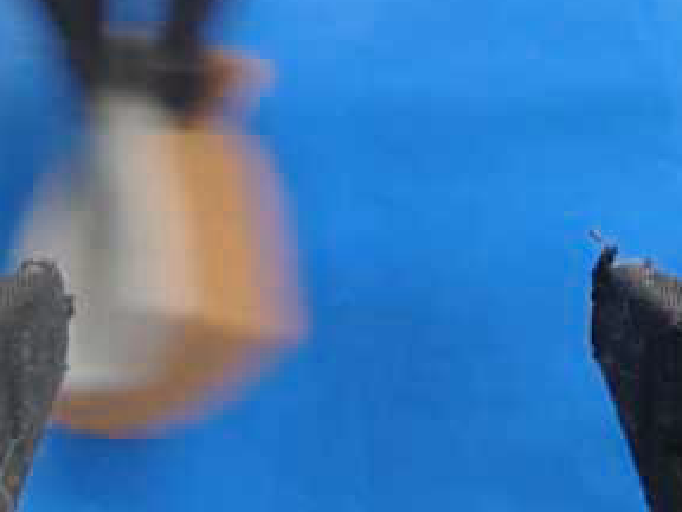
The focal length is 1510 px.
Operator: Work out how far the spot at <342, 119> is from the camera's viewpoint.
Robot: about 14.8 in
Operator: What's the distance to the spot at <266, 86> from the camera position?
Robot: about 15.0 in
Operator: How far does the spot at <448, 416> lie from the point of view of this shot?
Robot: about 13.0 in
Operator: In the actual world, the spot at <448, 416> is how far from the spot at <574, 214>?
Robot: about 2.4 in
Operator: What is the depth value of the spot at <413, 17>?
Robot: about 15.4 in
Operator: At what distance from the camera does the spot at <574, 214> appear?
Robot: about 14.1 in
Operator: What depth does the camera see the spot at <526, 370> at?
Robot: about 13.2 in
